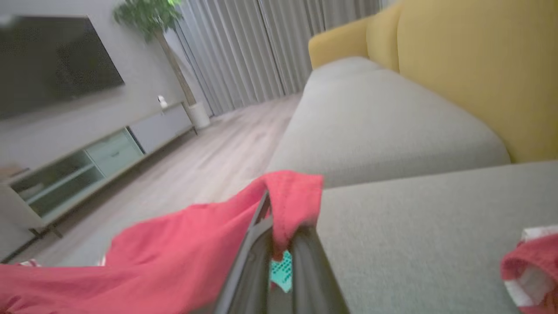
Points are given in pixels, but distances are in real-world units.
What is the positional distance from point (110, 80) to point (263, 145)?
73.53 inches

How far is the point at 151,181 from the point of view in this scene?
1912 millimetres

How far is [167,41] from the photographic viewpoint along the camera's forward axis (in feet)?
10.33

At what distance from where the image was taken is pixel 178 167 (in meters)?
2.03

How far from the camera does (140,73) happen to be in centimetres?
266.4

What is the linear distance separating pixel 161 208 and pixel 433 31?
1648mm

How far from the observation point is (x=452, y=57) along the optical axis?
626 millimetres

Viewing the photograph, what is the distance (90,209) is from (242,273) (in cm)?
237.6

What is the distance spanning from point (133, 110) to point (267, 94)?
6.564 ft

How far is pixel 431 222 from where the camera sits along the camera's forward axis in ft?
0.82

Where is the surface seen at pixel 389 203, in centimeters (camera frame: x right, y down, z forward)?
(15.5, 4.1, 30.2)

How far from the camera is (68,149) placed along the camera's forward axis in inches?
70.83

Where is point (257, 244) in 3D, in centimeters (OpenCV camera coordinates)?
(-0.7, 2.3, 7.1)

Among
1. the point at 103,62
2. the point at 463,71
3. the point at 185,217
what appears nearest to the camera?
the point at 185,217

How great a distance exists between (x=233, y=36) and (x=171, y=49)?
0.95 m

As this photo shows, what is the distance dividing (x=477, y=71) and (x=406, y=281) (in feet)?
2.00

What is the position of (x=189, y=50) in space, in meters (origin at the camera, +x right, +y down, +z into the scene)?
(-1.506, -2.070, 3.539)

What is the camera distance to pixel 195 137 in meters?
2.94

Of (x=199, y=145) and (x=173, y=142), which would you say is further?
(x=173, y=142)

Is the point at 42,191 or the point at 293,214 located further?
the point at 42,191

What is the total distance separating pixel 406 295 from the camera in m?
0.19

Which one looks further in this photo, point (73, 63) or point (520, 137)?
point (73, 63)

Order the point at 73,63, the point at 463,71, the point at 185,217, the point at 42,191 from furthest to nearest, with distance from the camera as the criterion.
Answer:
the point at 73,63
the point at 42,191
the point at 463,71
the point at 185,217
